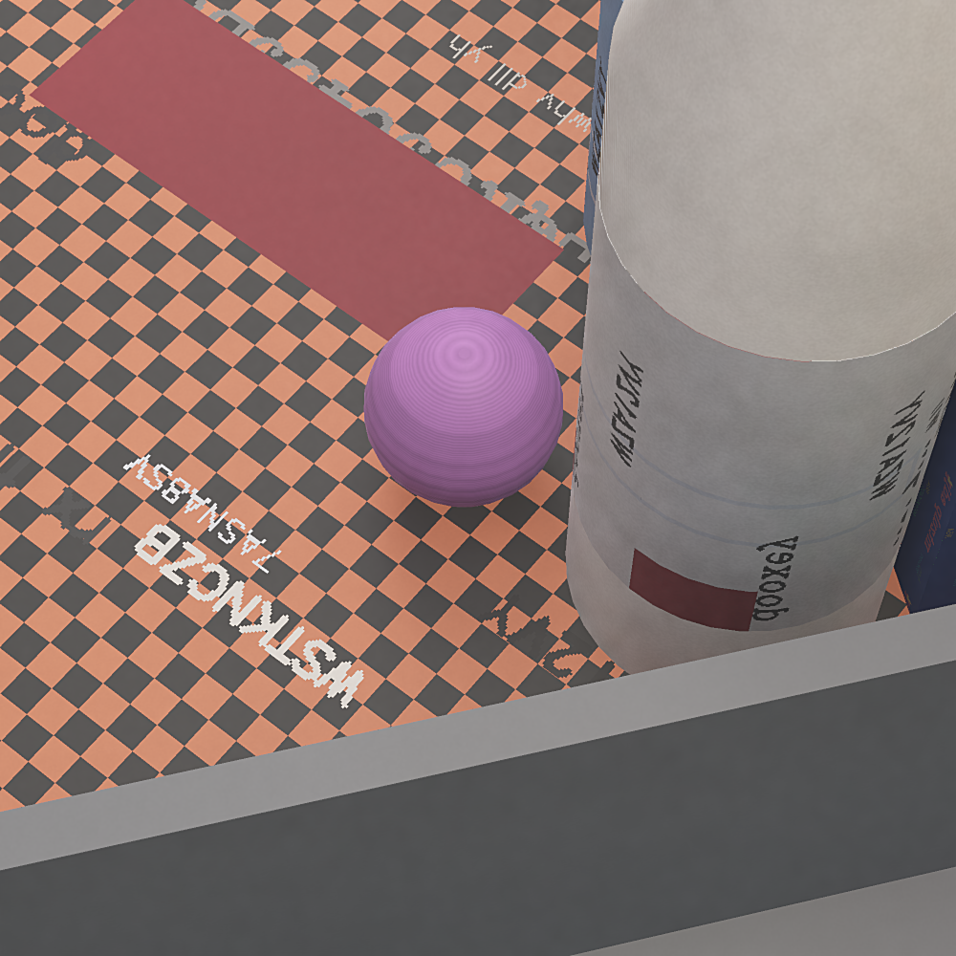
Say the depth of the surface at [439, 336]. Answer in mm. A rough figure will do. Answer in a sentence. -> The camera is separated from the surface at [439, 336] by 586 mm.
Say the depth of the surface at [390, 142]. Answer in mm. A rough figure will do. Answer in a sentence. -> The camera is separated from the surface at [390, 142] by 670 mm.
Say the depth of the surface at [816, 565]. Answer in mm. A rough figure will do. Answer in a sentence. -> The camera is separated from the surface at [816, 565] by 533 mm.
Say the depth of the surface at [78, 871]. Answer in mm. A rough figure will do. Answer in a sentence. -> The camera is separated from the surface at [78, 871] by 452 mm.
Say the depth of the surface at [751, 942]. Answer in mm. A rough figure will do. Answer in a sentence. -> The camera is separated from the surface at [751, 942] by 560 mm.
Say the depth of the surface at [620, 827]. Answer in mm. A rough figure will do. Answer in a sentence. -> The camera is separated from the surface at [620, 827] by 498 mm.
